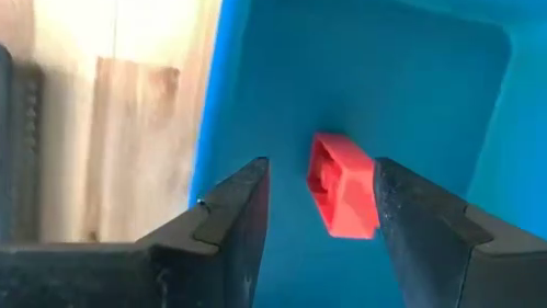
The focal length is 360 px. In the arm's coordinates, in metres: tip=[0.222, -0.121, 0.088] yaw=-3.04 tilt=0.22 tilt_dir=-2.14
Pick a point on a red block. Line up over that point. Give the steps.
Red block: pixel (339, 186)
Where the gripper would land: (288, 115)
Gap right in the picture ≈ 0.013 m
Gap up in the picture ≈ -0.017 m
Picture right, in the arm's axes = (cos(yaw), sin(yaw)) = (cos(-3.04), sin(-3.04)) = (-0.995, -0.101)
Picture up, in the arm's axes = (-sin(yaw), cos(yaw)) = (0.101, -0.995)
Move = gap right · picture right + gap up · picture up = 0.013 · (-0.995, -0.101) + (-0.017) · (0.101, -0.995) = (-0.015, 0.016) m
New position = tip + move = (0.222, -0.121) + (-0.015, 0.016) = (0.207, -0.105) m
Length of the move = √((-0.015)² + 0.016²) = 0.022 m
Lined up already (within 0.02 m)? 0.022 ≥ 0.02, so no
